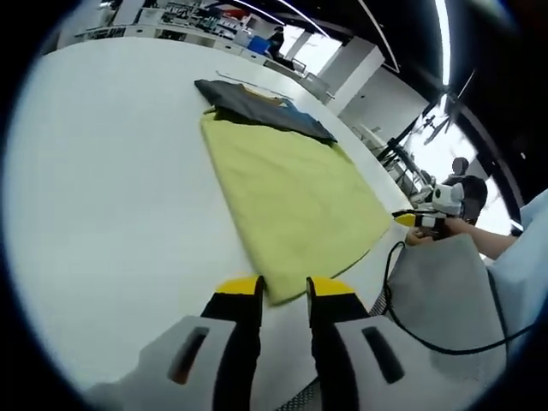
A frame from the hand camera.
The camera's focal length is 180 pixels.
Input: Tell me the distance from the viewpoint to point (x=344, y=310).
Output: 7.1 centimeters.
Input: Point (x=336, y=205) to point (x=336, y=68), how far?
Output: 481.1 centimeters.
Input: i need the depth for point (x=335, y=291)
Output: 9.0 centimeters.
